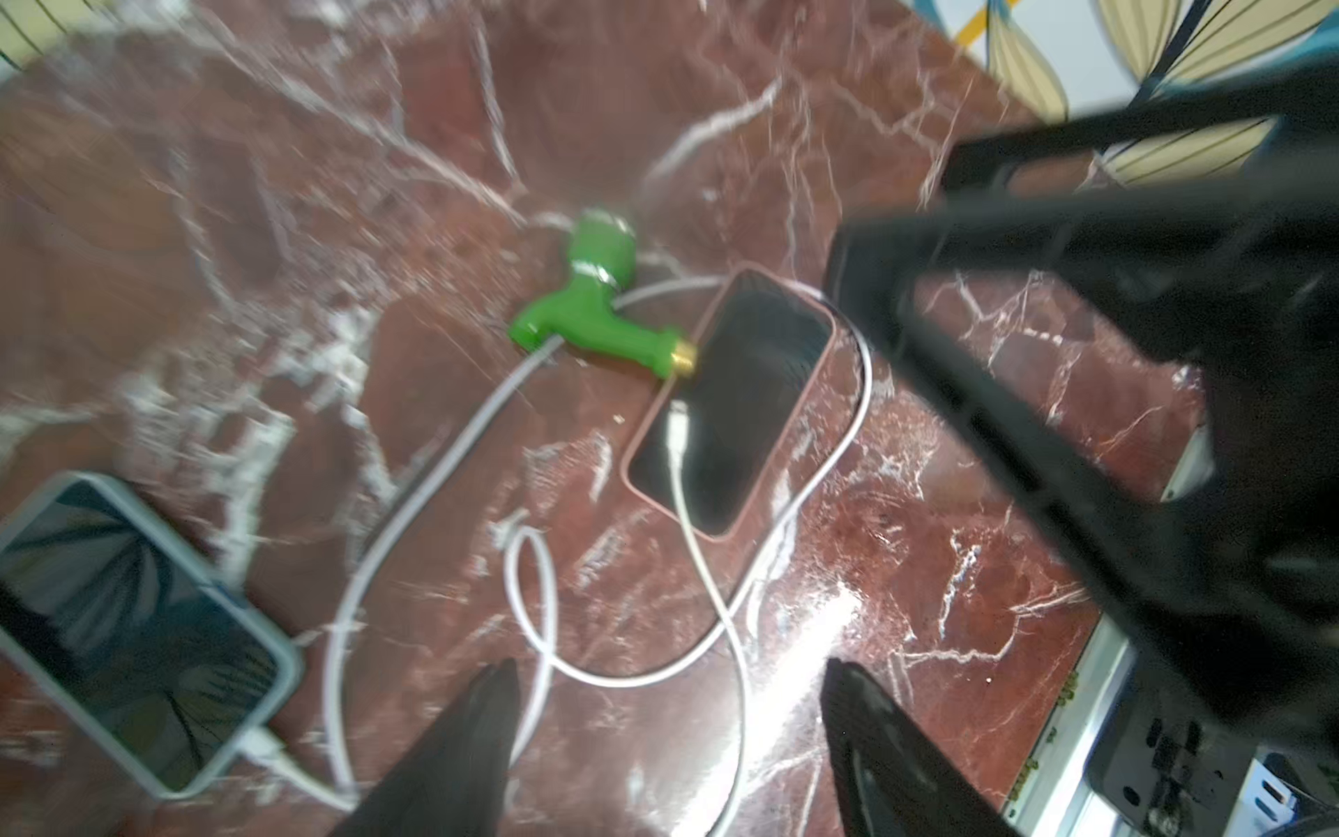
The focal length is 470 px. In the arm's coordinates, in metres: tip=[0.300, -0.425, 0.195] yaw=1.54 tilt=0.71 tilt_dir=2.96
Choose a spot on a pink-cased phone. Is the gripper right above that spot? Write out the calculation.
Pink-cased phone: pixel (754, 377)
Spot straight below the gripper: (631, 587)
Error right in the picture ≈ 0.072 m
Error up in the picture ≈ 0.113 m
Picture right, in the arm's axes = (cos(yaw), sin(yaw)) = (cos(1.54), sin(1.54)) = (0.031, 1.000)
Picture up, in the arm's axes = (-sin(yaw), cos(yaw)) = (-1.000, 0.031)
Move = error right * picture right + error up * picture up = 0.072 * (0.031, 1.000) + 0.113 * (-1.000, 0.031) = (-0.111, 0.076) m
Target = tip + move = (0.300, -0.425) + (-0.111, 0.076) = (0.189, -0.349) m
Length of the move = sqrt((-0.111)^2 + 0.076^2) = 0.135 m
Lined up (within 0.02 m)? 0.135 >= 0.02, so no
